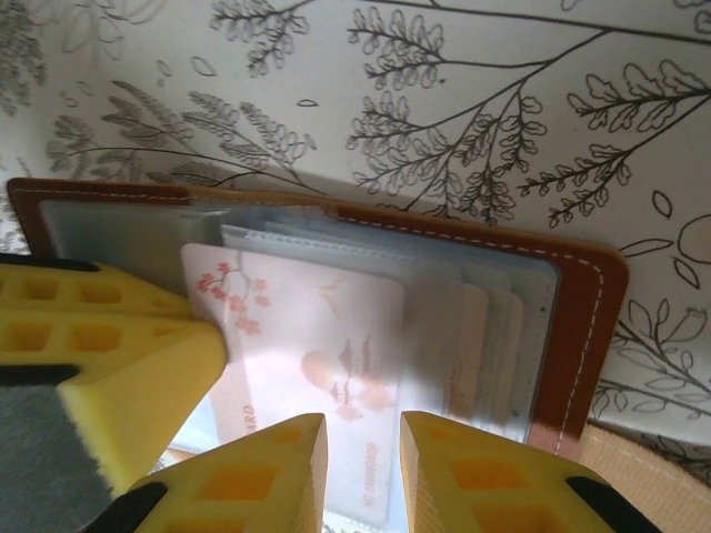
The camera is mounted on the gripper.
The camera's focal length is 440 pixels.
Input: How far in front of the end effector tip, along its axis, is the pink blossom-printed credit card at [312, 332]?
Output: 0.019 metres
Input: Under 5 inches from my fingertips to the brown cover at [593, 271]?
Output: Yes
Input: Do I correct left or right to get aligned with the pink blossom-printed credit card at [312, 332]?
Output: Left
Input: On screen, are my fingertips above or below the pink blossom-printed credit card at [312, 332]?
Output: Below
